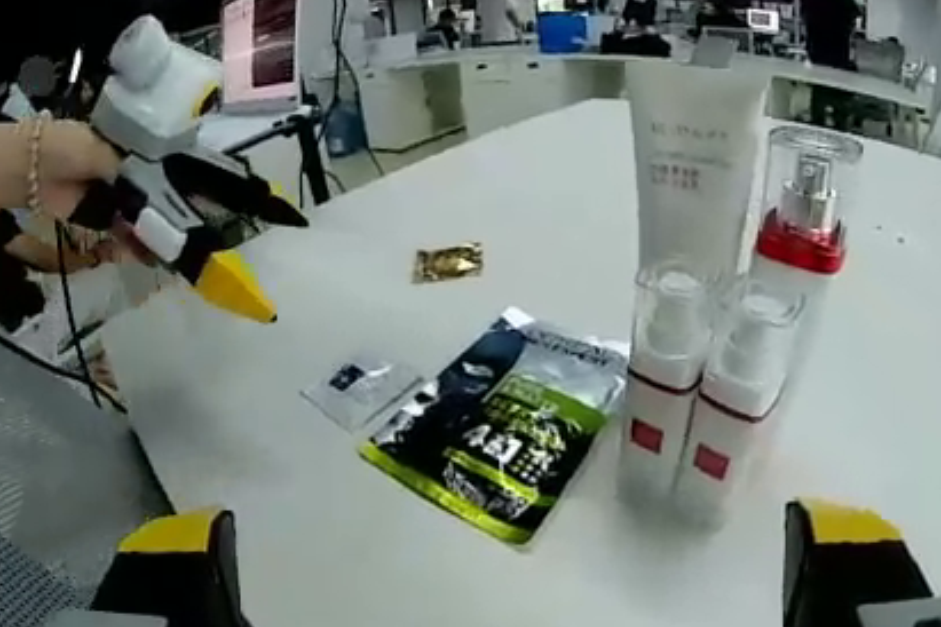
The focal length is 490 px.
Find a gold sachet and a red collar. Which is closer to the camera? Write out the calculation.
Gold sachet: at (449, 264), depth ~ 45.2 cm
Red collar: at (802, 248), depth ~ 16.1 cm
Depths: 16.1 < 45.2
Closer: red collar
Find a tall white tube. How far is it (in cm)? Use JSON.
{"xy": [694, 175], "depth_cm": 18.6}
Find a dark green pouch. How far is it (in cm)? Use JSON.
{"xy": [495, 424], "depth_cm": 27.0}
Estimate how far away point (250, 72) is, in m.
0.693
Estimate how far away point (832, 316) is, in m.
0.318
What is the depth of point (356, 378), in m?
0.323
